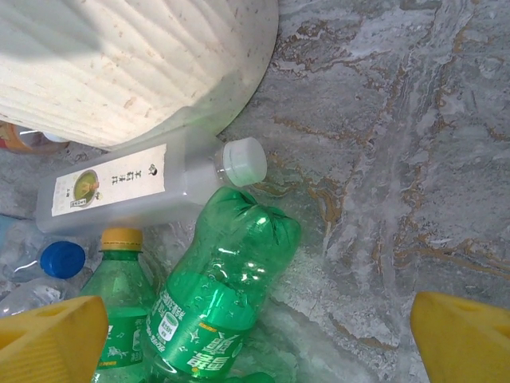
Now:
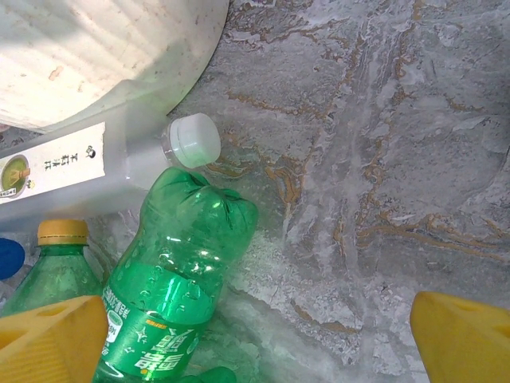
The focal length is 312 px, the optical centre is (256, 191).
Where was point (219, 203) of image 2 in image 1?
[266, 219]
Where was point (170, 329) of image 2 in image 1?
[220, 333]
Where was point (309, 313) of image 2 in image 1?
[346, 328]
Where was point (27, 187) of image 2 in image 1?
[96, 198]
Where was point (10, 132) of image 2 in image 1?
[75, 146]
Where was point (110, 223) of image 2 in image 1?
[161, 232]
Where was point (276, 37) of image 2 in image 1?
[320, 67]
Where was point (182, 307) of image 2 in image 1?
[231, 314]
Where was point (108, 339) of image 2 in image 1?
[165, 338]
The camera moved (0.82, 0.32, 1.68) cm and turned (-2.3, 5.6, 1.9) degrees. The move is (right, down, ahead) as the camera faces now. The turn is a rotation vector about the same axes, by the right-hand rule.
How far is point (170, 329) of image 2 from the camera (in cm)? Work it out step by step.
Same point in image 1: (220, 333)
Lens distortion: small
Without the rotation = (220, 333) rotated by (2.3, -5.6, -1.9) degrees = (194, 322)
Disparity in x = 194 - 170 = 24 px
Pixels from centre = 194 - 256 = -62 px
Depth = (focal length · move right - pixels from centre · move ahead) / disparity = (312 · 0.82 - (-62) · 1.68) / 24 = (255.84 - (-104.16)) / 24 = 360 / 24 = 15.0 cm
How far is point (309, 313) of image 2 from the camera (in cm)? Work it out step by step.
Same point in image 1: (346, 328)
Lens distortion: small
Without the rotation = (346, 328) rotated by (2.3, -5.6, -1.9) degrees = (317, 308)
Disparity in x = 317 - 309 = 8 px, too small to triangulate
Depth by eye ≈ 17.4 cm
